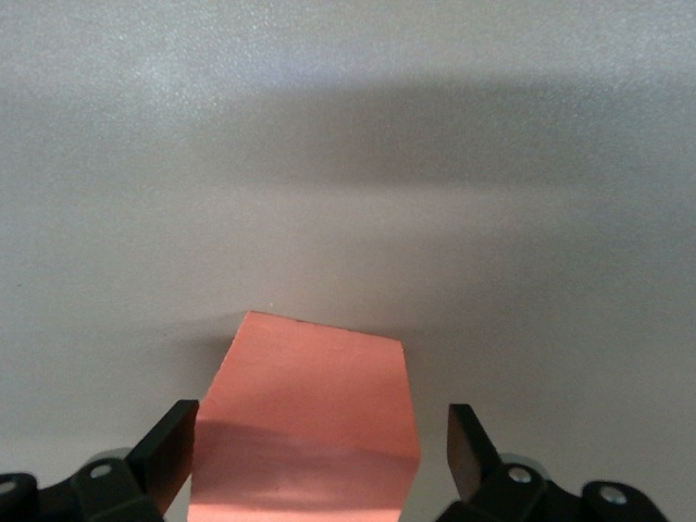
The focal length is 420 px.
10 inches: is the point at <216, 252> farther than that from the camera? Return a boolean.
false
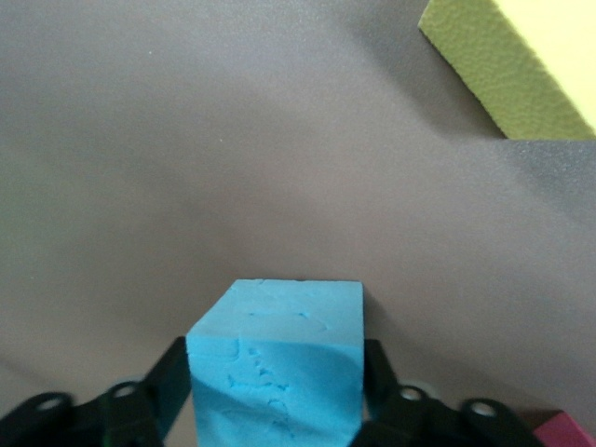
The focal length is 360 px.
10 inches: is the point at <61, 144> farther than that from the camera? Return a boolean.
false
